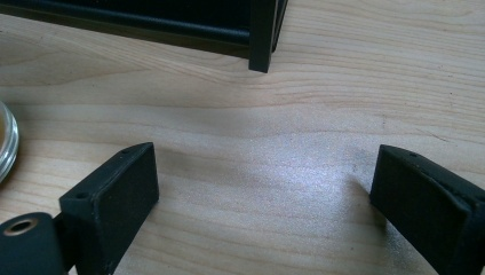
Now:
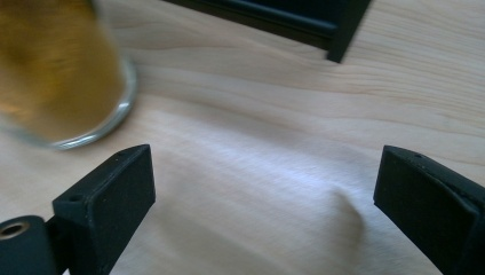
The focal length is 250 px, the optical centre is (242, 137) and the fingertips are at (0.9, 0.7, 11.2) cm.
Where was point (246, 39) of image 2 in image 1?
[161, 58]
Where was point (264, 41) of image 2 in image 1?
[182, 58]
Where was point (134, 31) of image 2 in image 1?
[28, 64]
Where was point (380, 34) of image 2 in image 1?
[307, 34]
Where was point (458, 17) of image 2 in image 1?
[386, 5]
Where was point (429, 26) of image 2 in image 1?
[359, 18]
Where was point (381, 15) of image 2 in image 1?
[307, 12]
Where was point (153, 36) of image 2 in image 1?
[51, 67]
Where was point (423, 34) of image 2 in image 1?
[354, 28]
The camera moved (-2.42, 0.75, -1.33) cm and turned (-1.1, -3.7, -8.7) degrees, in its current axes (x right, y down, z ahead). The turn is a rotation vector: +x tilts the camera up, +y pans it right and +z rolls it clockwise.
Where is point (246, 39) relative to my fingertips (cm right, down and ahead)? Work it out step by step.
Same point in image 1: (161, 58)
Lens distortion: small
Corrected for the turn = (161, 58) rotated by (1.1, 3.7, 8.7) degrees = (191, 44)
Shift in x = 191 - 246 = -55 px
Pixels from centre = 191 - 242 = -51 px
Depth = (focal length * move right - pixels from centre * move ahead) / shift = (250 * (-2.42) - (-51) * (-1.33)) / (-55) = (-605 - 67.83) / (-55) = -672.83 / (-55) = 12.2 cm
Right of the camera = (x - centre x) * depth / focal length = (246 - 242) * 12.2 / 250 = 0.2 cm
Down from the camera = (y - centre y) * depth / focal length = (39 - 137) * 12.2 / 250 = -4.8 cm
Offset = (right, down, depth) - fingertips = (0.2, -4.8, 12.2) - (0.9, 0.7, 11.2) = (-0.7, -5.5, 1.0) cm
Between the fingers? no
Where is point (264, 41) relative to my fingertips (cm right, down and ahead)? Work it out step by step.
Same point in image 1: (182, 58)
Lens distortion: small
Corrected for the turn = (182, 58) rotated by (1.1, 3.7, 8.7) degrees = (211, 47)
Shift in x = 211 - 264 = -53 px
Pixels from centre = 211 - 242 = -31 px
Depth = (focal length * move right - pixels from centre * move ahead) / shift = (250 * (-2.42) - (-31) * (-1.33)) / (-53) = (-605 - 41.23) / (-53) = -646.23 / (-53) = 12.2 cm
Right of the camera = (x - centre x) * depth / focal length = (264 - 242) * 12.2 / 250 = 1.1 cm
Down from the camera = (y - centre y) * depth / focal length = (41 - 137) * 12.2 / 250 = -4.7 cm
Offset = (right, down, depth) - fingertips = (1.1, -4.7, 12.2) - (0.9, 0.7, 11.2) = (0.2, -5.4, 1.0) cm
Between the fingers? no
